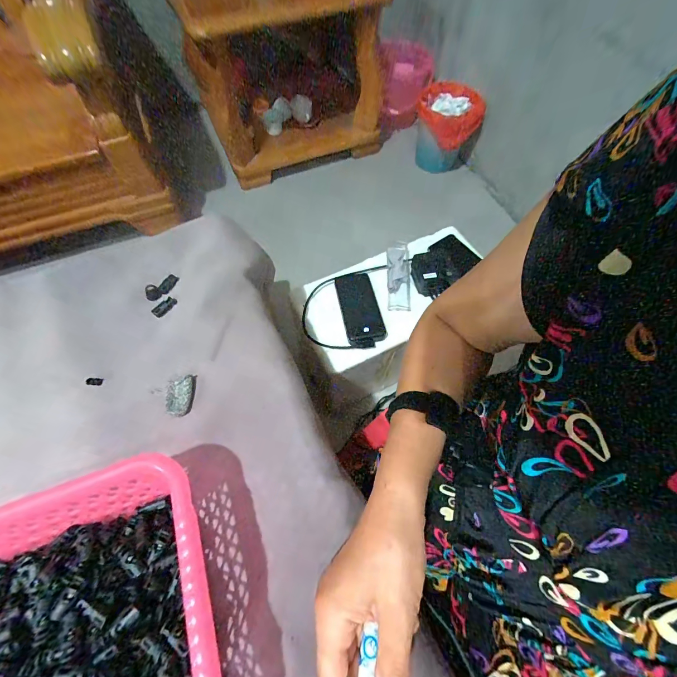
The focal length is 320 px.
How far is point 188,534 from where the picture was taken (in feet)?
0.752

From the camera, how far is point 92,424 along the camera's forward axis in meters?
0.343

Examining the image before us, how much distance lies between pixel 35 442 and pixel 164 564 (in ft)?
0.660

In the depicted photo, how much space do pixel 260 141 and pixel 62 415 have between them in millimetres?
1250

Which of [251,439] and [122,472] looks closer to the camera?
[122,472]

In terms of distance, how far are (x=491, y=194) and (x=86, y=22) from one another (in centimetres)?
149.7

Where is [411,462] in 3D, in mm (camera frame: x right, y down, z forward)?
(58, 99, 258)

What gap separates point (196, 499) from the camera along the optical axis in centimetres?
30.7

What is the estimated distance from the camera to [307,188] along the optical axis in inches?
60.17

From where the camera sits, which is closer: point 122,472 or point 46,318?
point 122,472

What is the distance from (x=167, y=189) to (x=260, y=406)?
3.521 ft

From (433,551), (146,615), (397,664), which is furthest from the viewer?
(433,551)

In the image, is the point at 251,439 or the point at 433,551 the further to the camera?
the point at 433,551

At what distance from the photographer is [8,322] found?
1.223 feet

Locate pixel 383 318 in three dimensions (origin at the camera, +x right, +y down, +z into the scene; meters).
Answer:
(0.093, -0.042, 0.665)

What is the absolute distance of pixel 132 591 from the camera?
24.1 cm

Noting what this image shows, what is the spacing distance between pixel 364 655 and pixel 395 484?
112mm

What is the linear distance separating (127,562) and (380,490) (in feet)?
0.676

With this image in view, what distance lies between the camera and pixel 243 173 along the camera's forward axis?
1421 millimetres

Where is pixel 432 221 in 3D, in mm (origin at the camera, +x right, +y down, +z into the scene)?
(469, -586, 1609)

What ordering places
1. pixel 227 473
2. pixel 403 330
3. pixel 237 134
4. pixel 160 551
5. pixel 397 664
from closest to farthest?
1. pixel 397 664
2. pixel 160 551
3. pixel 227 473
4. pixel 403 330
5. pixel 237 134

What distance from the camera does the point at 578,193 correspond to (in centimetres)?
16.7

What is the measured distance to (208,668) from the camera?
196 mm
